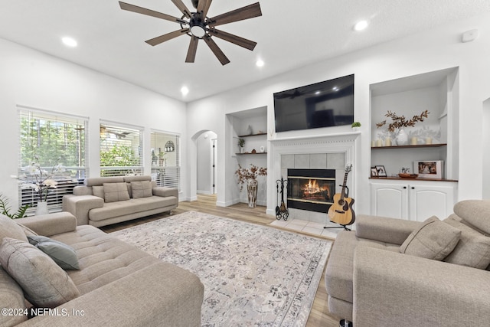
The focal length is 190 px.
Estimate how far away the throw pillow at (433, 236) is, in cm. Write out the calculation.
Endpoints: (412, 231), (451, 252)
True span ≈ 28.5 cm
Apparent span = √((451 - 412)² + (252 - 231)²) = 44 px
Depth = focal length × true span / apparent span = 190 × 28.5 / 44 = 123.1 cm
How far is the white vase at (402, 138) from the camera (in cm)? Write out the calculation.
Endpoints: (401, 128), (401, 145)
True span ≈ 27.2 cm
Apparent span = 145 - 128 = 17 px
Depth = focal length × true span / apparent span = 190 × 27.2 / 17 = 304.0 cm
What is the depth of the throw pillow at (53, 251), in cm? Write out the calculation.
Endpoints: (34, 235), (79, 270)
True span ≈ 37.1 cm
Apparent span = √((79 - 34)² + (270 - 235)²) = 57 px
Depth = focal length × true span / apparent span = 190 × 37.1 / 57 = 123.7 cm
